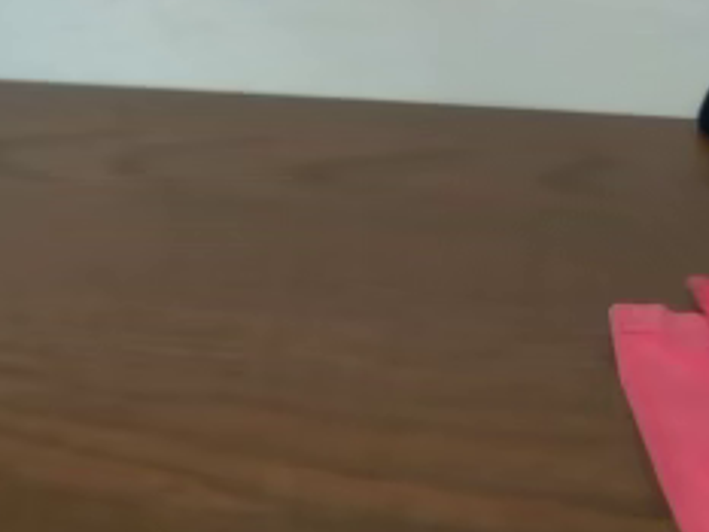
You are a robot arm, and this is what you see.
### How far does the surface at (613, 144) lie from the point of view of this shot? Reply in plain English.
Estimated at 56.2 cm.

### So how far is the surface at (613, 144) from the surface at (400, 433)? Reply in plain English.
My estimate is 27.1 cm.

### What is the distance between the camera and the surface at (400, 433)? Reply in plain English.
Close to 36.7 cm.

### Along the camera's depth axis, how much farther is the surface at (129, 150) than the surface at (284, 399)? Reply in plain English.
Roughly 19.0 cm.

